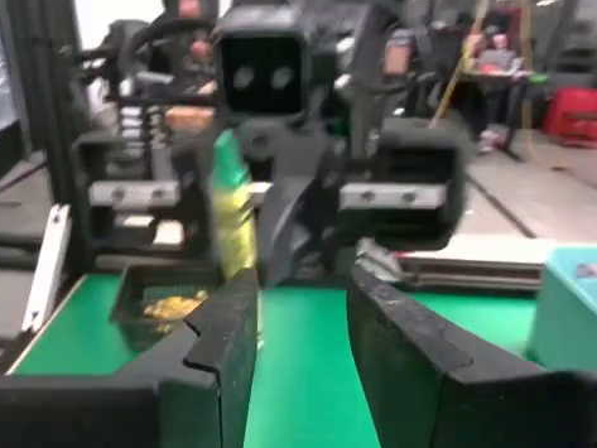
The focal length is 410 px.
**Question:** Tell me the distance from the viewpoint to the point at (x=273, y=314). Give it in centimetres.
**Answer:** 51.6 cm

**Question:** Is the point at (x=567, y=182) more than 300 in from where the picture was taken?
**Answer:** No

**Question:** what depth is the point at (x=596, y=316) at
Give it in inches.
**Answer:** 14.7 in

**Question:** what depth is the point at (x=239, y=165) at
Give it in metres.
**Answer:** 0.103 m

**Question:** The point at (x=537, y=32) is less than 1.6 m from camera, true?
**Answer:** No

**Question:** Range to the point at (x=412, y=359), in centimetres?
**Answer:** 7.2 cm

